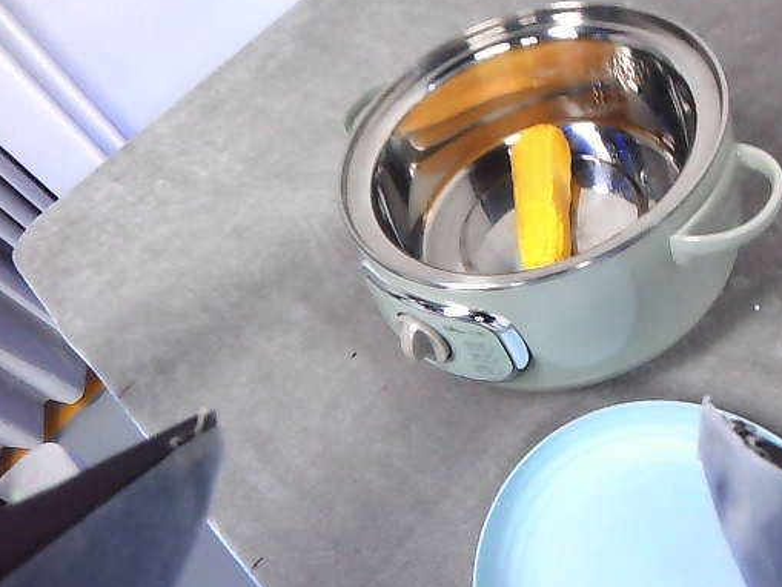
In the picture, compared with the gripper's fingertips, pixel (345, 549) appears lower.
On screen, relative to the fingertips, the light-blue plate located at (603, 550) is lower.
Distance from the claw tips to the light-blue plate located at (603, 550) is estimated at 290 millimetres.
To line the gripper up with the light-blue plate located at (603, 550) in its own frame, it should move 76 millimetres to the right and 201 millimetres down.
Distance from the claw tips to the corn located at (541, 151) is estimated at 361 millimetres.
